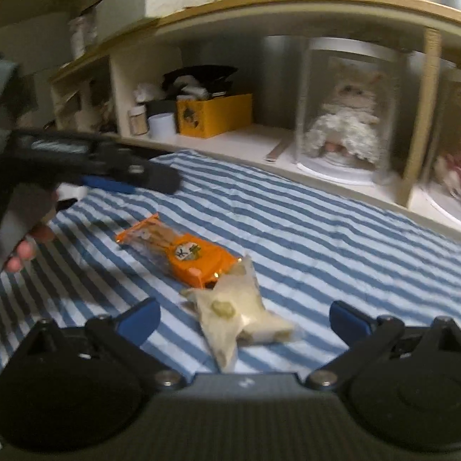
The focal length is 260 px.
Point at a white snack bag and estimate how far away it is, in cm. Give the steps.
Location: (233, 314)
Edges: (221, 274), (256, 343)
Size in the image = √((256 - 221)² + (343 - 274)²) = 77 px
Actual size ≈ 6.2 cm
Depth = focal length × actual size / size in the image = 260 × 6.2 / 77 = 20.9 cm
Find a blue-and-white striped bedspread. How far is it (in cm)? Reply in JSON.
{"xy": [317, 248], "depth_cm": 28.4}
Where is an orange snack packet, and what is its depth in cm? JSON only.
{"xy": [197, 261], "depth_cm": 24.4}
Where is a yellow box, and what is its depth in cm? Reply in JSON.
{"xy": [201, 119], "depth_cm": 55.8}
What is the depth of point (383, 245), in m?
0.29
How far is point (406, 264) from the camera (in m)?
0.26
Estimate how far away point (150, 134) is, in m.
0.66
